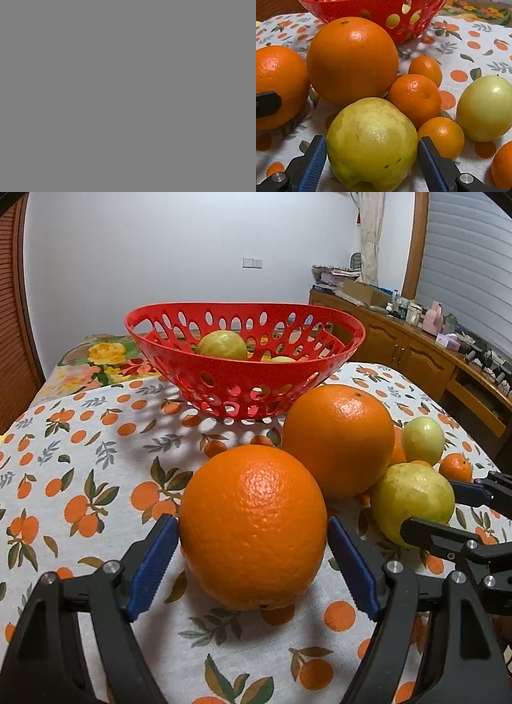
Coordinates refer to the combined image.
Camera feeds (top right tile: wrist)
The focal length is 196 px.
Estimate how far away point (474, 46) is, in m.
0.246
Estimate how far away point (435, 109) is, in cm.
14.7
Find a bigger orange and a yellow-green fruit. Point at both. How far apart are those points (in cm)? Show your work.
Bigger orange: at (351, 59), depth ≈ 13.1 cm
Yellow-green fruit: at (372, 145), depth ≈ 9.7 cm
Gap across the image ≈ 5.1 cm
Depth gap = 13.1 - 9.7 = 3.4 cm
Distance = √(gap across the image² + depth gap²) = √(5.1² + 3.4²) = 6.1 cm
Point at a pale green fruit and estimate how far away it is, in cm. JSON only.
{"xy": [486, 107], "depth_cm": 12.1}
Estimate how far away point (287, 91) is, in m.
0.157
